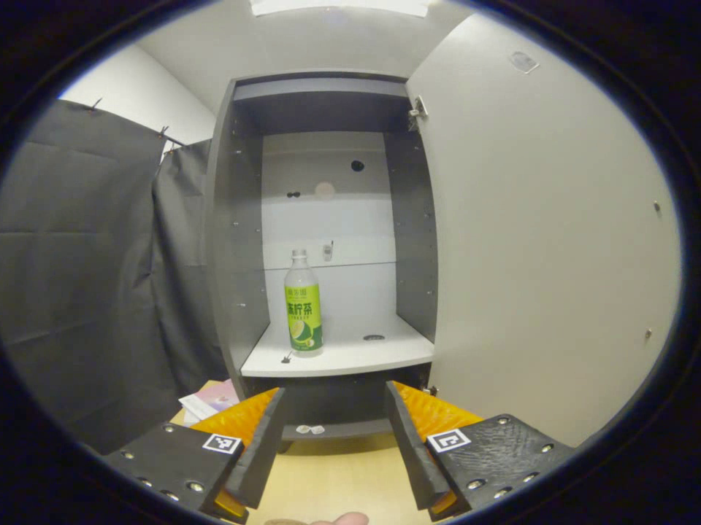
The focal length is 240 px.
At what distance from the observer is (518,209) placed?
20.7cm

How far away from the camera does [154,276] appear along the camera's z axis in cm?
83.4

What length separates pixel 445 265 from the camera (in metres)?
0.372

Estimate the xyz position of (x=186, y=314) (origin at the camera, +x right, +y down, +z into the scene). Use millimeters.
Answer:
(-753, 276, 861)

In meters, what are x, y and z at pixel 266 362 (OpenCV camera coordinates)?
(-0.151, 0.211, 0.373)

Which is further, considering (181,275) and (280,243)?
(181,275)

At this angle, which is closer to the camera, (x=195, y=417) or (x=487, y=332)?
(x=487, y=332)

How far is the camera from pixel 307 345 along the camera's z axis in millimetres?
411

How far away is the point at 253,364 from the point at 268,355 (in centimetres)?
4.4

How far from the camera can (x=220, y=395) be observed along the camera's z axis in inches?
20.83

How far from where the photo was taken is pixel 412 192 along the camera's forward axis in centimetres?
49.1

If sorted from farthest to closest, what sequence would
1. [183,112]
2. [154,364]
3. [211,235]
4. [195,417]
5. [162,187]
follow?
[183,112]
[162,187]
[154,364]
[195,417]
[211,235]

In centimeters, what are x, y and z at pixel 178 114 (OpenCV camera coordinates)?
(-153.2, -159.8, 126.7)

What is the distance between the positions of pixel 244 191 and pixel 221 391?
682mm

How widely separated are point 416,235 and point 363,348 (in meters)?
0.294

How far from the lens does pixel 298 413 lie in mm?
448

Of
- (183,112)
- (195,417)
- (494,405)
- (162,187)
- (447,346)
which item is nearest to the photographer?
(494,405)

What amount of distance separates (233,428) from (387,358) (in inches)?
14.04

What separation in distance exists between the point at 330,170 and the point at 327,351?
0.564 meters

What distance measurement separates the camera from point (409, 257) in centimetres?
55.2

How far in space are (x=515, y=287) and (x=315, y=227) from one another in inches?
21.25

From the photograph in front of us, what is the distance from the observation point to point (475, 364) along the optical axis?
28.0 centimetres

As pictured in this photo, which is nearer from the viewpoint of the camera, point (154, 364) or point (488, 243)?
point (488, 243)
